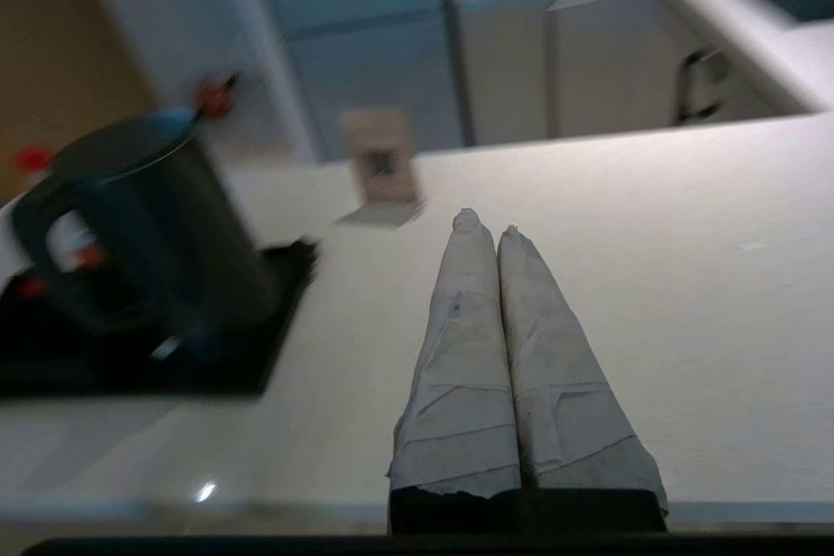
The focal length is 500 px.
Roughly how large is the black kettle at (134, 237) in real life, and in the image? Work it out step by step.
Real size ~ 23.5 cm
Edges: (86, 136), (189, 351)
Apparent size = sqrt((189 - 86)**2 + (351 - 136)**2) = 238 px
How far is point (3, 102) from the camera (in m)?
1.88
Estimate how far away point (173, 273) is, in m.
0.48
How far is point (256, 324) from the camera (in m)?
0.56
